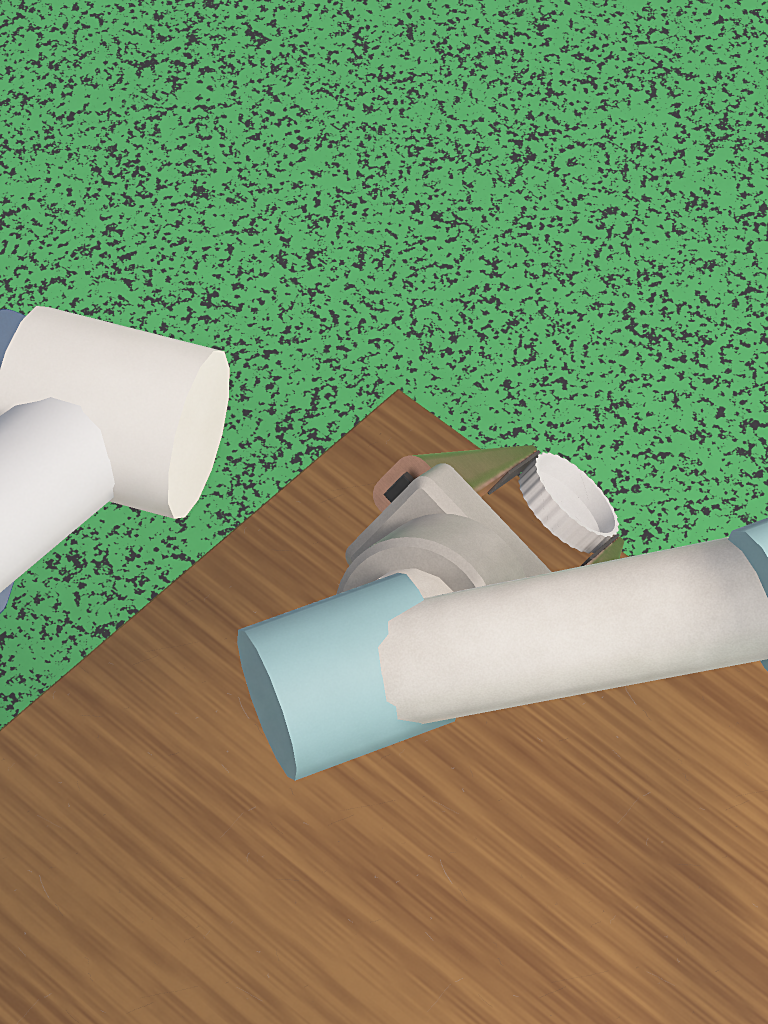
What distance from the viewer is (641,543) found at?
2832 millimetres

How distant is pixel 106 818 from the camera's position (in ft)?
5.311

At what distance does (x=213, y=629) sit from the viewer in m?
1.689

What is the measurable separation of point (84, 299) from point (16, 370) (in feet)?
5.965

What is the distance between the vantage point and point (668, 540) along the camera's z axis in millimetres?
2834

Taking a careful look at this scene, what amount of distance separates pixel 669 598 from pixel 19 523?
10.96 inches

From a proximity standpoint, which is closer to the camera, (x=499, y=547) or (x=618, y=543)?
(x=499, y=547)

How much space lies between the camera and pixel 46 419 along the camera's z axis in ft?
3.939

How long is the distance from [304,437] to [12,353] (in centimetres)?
169.9

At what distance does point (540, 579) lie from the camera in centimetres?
107.9

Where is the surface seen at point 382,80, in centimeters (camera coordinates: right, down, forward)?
(-0.2, -46.2, 318.8)

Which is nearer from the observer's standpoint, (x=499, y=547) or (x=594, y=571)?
(x=594, y=571)

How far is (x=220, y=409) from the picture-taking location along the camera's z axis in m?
1.256

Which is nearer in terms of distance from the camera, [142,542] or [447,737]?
[447,737]

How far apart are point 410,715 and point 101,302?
1.970 m

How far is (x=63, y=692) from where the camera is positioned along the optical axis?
1666mm

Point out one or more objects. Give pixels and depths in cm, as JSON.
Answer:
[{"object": "cap", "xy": [568, 503], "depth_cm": 136.3}]

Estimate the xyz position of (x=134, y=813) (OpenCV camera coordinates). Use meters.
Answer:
(-0.136, 0.164, 1.620)
